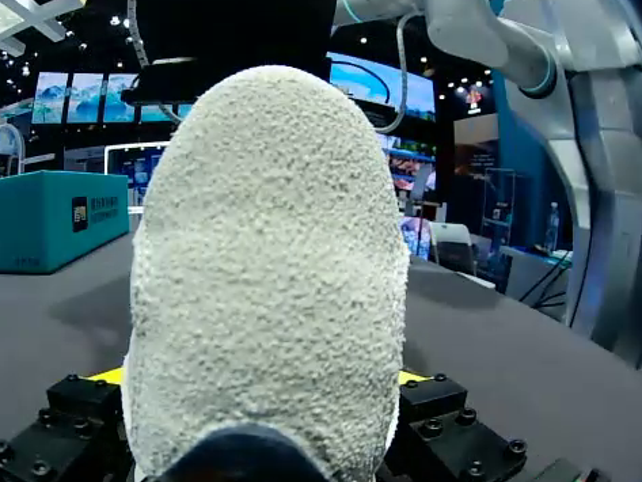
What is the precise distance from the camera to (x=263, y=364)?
1.90 inches

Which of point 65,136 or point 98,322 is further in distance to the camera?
point 65,136

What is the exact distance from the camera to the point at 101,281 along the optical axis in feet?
0.852

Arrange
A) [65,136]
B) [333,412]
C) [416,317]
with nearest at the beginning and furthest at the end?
[333,412]
[416,317]
[65,136]

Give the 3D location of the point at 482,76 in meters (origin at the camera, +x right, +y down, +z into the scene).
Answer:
(2.360, -2.274, 3.061)

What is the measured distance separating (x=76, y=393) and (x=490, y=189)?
2547 mm

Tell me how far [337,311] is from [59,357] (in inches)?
7.54

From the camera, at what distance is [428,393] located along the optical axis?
0.071 m

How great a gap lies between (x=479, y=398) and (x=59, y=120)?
582.9cm

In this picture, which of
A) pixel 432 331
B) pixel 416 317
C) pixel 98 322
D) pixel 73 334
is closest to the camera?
pixel 73 334

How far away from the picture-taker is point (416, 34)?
3484mm

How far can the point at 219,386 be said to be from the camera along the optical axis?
0.046 m

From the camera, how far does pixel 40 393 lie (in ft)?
0.267

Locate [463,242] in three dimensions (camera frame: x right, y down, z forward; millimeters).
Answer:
(1013, -6, 1854)

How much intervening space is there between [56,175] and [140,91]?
29.5cm

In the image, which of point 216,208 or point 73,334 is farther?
point 73,334

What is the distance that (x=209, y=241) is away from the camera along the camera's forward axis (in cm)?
5.3

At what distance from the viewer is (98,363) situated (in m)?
0.127

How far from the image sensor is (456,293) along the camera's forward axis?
340 mm

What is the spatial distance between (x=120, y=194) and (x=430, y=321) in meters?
0.628

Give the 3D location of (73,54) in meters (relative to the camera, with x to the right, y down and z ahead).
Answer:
(-3.962, -3.420, 2.742)

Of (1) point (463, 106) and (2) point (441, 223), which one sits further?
(1) point (463, 106)

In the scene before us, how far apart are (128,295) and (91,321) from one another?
0.066 meters
